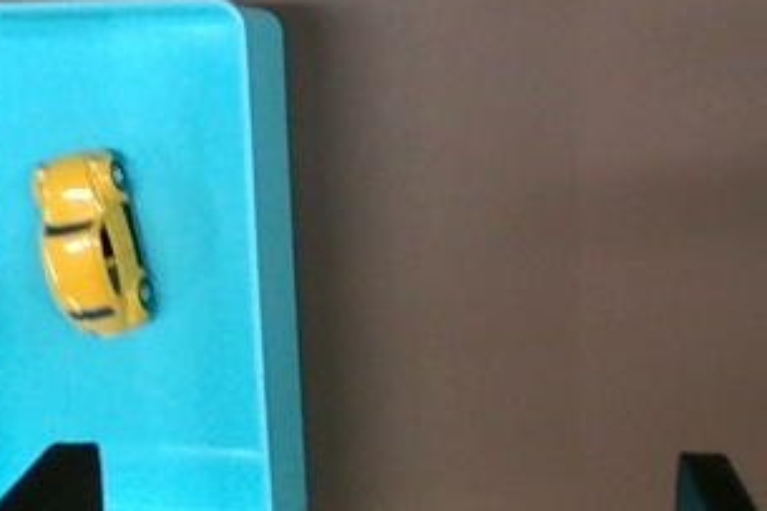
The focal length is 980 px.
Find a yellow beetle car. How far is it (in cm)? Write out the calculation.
Pixel: (96, 273)
Edge pixels: (70, 155), (110, 332)
Apparent span = √((110 - 70)² + (332 - 155)²) = 181 px
Physical span ≈ 10.1 cm
Distance from the camera = focal length × physical span / apparent span = 980 × 10.1 / 181 = 54.7 cm
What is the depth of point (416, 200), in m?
0.542
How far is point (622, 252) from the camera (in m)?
0.538
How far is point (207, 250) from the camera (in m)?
0.558
